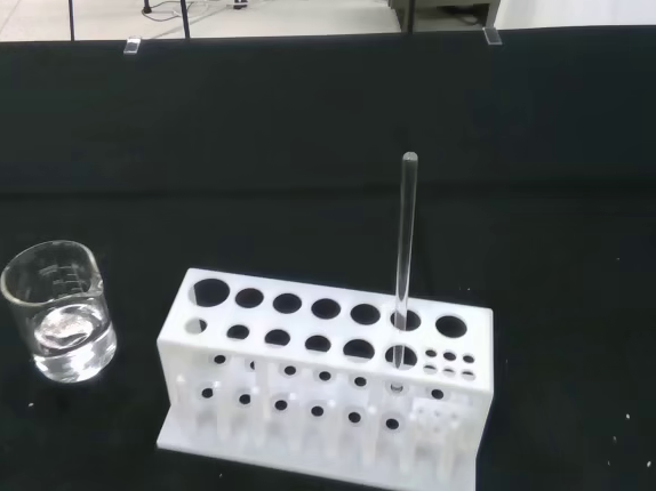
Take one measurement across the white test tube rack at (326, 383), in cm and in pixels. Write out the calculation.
Actual size ≈ 22.5 cm
Edge pixels: (162, 359), (489, 406)
Size in pixels = √((489 − 162)² + (406 − 359)²) = 330 px
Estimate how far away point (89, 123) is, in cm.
83.7
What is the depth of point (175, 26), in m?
2.526
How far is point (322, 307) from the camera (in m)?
0.512
